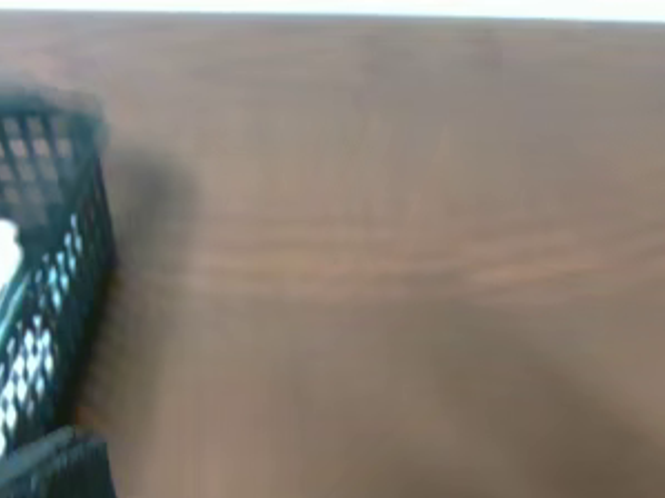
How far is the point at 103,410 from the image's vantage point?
1.174 ft

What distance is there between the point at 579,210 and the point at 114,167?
29.7 centimetres

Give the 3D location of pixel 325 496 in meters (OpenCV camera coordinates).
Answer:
(-0.002, 0.107, 0.318)

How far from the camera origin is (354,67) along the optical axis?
55.5cm

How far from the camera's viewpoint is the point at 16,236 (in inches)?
17.03

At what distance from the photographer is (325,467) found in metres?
0.327

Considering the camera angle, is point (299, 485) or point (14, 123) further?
point (14, 123)

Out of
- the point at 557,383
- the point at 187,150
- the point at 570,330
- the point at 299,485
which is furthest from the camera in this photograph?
the point at 187,150

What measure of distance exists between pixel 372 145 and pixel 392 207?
0.063 metres

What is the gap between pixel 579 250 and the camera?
1.340 ft

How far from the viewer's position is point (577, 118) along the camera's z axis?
0.496 m

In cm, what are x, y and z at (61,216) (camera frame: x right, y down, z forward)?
(-11.7, -1.4, 33.8)

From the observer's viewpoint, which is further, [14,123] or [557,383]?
[14,123]

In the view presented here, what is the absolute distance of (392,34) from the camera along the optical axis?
1.930 feet

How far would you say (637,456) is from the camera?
0.315 meters

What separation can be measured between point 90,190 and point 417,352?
181mm

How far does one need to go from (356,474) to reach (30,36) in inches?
18.27

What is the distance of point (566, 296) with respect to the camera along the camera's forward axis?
1.263ft

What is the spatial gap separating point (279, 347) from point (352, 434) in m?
0.064

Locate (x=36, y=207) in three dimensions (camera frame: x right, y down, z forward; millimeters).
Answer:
(-163, -23, 434)

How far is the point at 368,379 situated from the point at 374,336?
0.085 feet

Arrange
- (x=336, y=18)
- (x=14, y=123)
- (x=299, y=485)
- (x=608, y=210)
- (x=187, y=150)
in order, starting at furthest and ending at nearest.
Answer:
1. (x=336, y=18)
2. (x=187, y=150)
3. (x=608, y=210)
4. (x=14, y=123)
5. (x=299, y=485)
